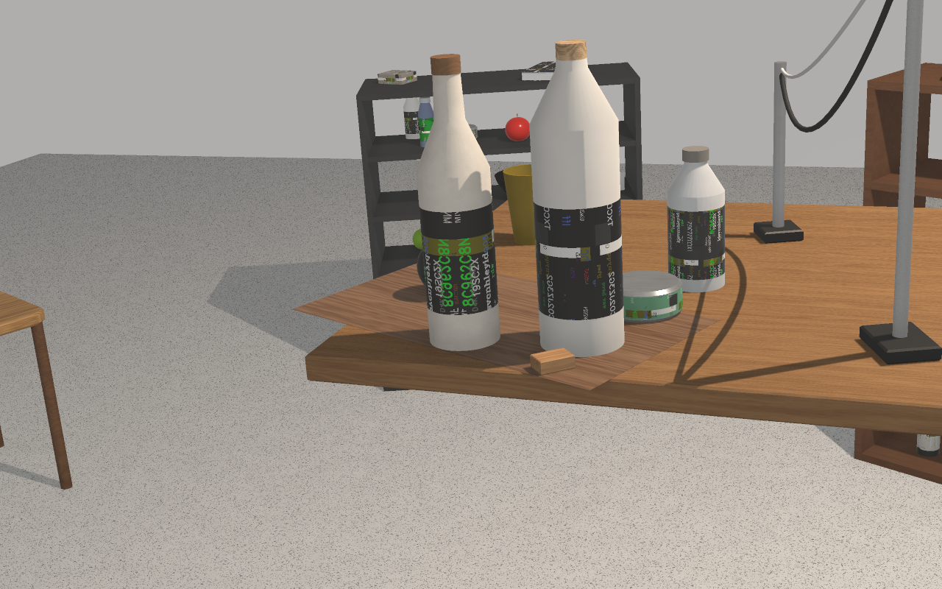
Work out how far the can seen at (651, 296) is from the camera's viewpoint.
1.34 m.

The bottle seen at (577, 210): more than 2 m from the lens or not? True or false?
False.

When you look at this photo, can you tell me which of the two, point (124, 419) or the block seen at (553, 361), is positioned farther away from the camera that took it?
Point (124, 419).

